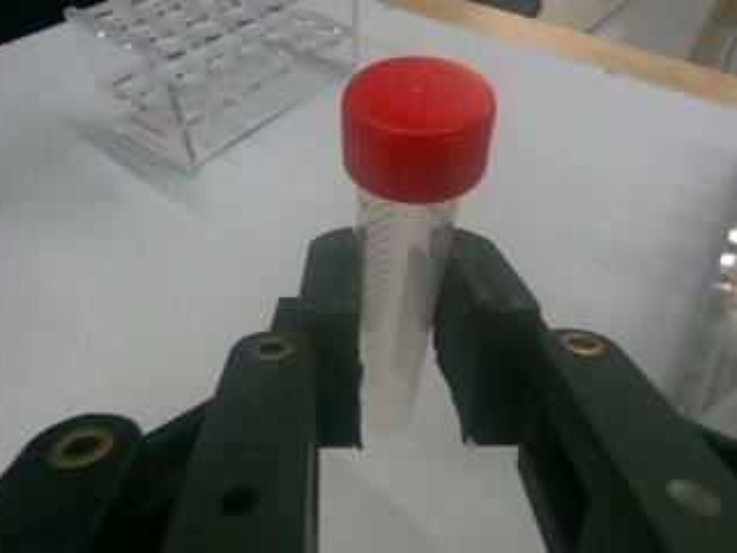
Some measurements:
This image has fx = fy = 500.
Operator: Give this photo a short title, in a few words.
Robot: Gripper Holding a Capped Tube
Operator: which of the surface at (558, 84) and the red-capped tube at (404, 231) does the camera see from farther away
Reply in plain English.
Robot: Looks like the surface at (558, 84).
Operator: The surface at (275, 171) — depth? Reply in plain English.
Robot: Estimated at 0.290m.
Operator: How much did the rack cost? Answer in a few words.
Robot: Can't tell from the photo.
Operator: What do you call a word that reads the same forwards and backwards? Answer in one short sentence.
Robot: It is called a palindrome.
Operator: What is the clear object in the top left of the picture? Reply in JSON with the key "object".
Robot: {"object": "clear plastic rack"}
